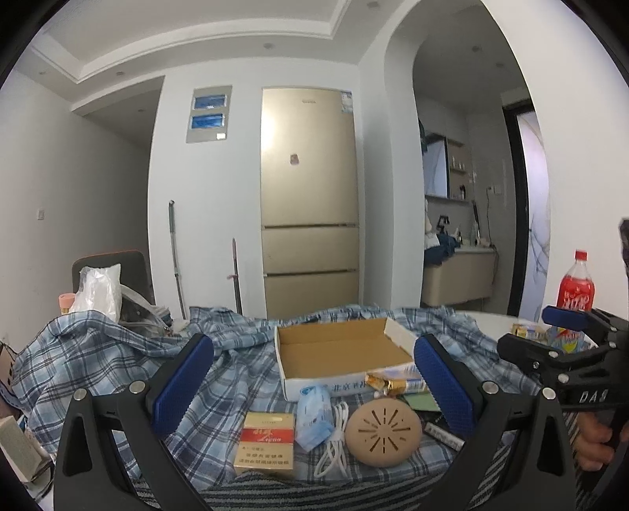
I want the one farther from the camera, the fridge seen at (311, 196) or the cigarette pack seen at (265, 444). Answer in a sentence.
Comparing how far the fridge seen at (311, 196) and the cigarette pack seen at (265, 444) are from the camera, the farther is the fridge.
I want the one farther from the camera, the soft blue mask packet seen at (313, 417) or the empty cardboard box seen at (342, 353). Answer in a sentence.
Comparing how far the soft blue mask packet seen at (313, 417) and the empty cardboard box seen at (342, 353) are from the camera, the farther is the empty cardboard box.
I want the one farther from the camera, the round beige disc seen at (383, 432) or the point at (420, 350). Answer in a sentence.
Comparing how far the round beige disc seen at (383, 432) and the point at (420, 350) are from the camera, the farther is the round beige disc seen at (383, 432).
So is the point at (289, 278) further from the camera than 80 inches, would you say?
no
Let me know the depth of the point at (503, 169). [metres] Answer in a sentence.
The estimated depth of the point at (503, 169) from the camera is 1.547 metres.
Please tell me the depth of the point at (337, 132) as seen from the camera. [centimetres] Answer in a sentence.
The point at (337, 132) is at a depth of 118.5 centimetres.
